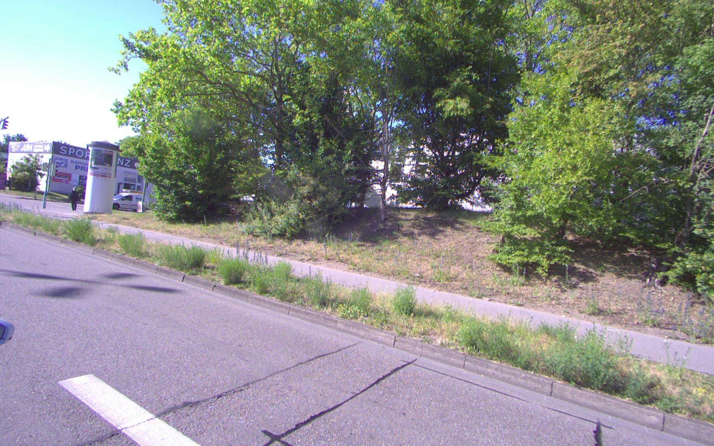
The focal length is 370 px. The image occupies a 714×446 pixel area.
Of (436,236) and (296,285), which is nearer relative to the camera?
(296,285)

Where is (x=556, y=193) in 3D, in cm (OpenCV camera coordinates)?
(475, -91, 882)

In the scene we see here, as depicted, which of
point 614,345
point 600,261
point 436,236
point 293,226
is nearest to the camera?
point 614,345

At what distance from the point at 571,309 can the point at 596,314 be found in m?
0.47

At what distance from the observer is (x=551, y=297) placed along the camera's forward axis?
855cm

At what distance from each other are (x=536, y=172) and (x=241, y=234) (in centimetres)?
1100

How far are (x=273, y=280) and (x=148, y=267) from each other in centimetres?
357

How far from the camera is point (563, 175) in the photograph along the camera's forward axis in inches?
394

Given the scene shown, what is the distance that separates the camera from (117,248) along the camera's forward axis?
1028cm

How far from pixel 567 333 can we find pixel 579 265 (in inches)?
202

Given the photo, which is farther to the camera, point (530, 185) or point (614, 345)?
point (530, 185)

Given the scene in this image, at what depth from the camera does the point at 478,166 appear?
13771 mm

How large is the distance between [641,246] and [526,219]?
3208mm

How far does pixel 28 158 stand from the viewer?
49.0m

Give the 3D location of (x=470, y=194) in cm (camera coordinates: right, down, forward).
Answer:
(503, -168, 1645)

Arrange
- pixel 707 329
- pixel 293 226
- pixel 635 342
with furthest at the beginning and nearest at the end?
pixel 293 226 → pixel 707 329 → pixel 635 342

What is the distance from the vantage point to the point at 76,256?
9364 millimetres

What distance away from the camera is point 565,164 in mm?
8410

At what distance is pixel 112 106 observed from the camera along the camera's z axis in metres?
23.8

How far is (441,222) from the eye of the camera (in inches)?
549

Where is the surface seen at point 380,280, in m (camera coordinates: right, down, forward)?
(0.59, 1.21, 9.66)

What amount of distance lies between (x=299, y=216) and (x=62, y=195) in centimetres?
4723

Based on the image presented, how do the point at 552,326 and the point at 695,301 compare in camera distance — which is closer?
the point at 552,326
